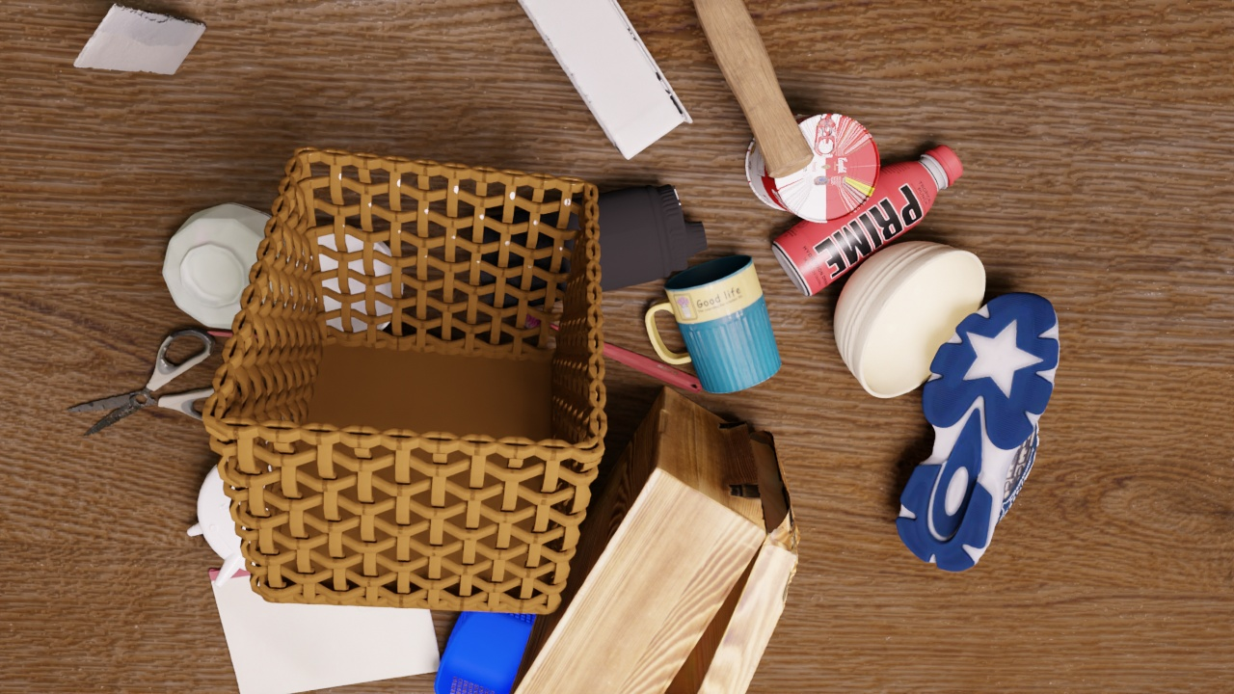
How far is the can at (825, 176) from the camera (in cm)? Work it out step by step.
Edge pixels: (745, 167), (879, 167)
Real size parallel to the image plane ≈ 11.6 cm
Size in pixels = 879 - 745 = 134 px
Focal length ≈ 880 px
Depth = focal length × real size / size in pixels = 880 × 11.6 / 134 = 76.2 cm
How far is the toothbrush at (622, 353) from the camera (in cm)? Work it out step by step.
Edge pixels: (526, 317), (702, 389)
Real size parallel to the image plane ≈ 18.2 cm
Size in pixels = √((702 - 526)² + (389 - 317)²) = 190 px
Depth = focal length × real size / size in pixels = 880 × 18.2 / 190 = 84.3 cm
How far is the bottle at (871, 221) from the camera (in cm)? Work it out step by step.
Edge pixels: (785, 271), (958, 156)
Real size parallel to the image plane ≈ 18.9 cm
Size in pixels = √((958 - 785)² + (271 - 156)²) = 208 px
Depth = focal length × real size / size in pixels = 880 × 18.9 / 208 = 80.0 cm
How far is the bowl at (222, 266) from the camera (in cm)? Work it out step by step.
Edge pixels: (241, 204), (202, 324)
Real size parallel to the image plane ≈ 11.2 cm
Size in pixels = √((241 - 202)² + (324 - 204)²) = 126 px
Depth = focal length × real size / size in pixels = 880 × 11.2 / 126 = 78.2 cm
